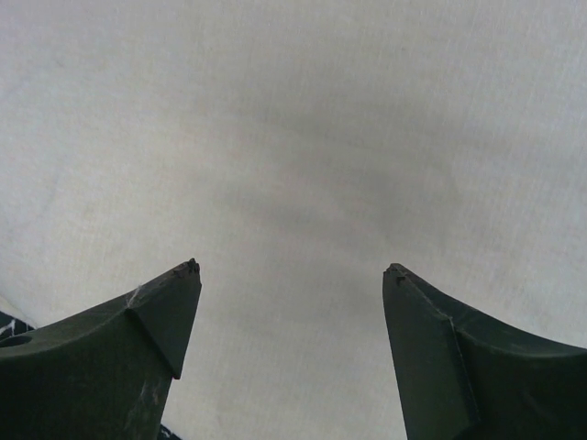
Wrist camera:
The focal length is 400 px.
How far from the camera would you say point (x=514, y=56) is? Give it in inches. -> The camera is 7.3 in from point (x=514, y=56).
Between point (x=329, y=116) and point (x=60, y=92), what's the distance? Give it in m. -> About 0.171 m, straight-line.
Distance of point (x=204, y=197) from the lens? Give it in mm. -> 240 mm from the camera.
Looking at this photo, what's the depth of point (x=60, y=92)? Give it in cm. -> Approximately 25.2 cm.
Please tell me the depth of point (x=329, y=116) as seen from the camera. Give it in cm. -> It's about 21.3 cm away.
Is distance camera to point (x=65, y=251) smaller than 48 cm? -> Yes
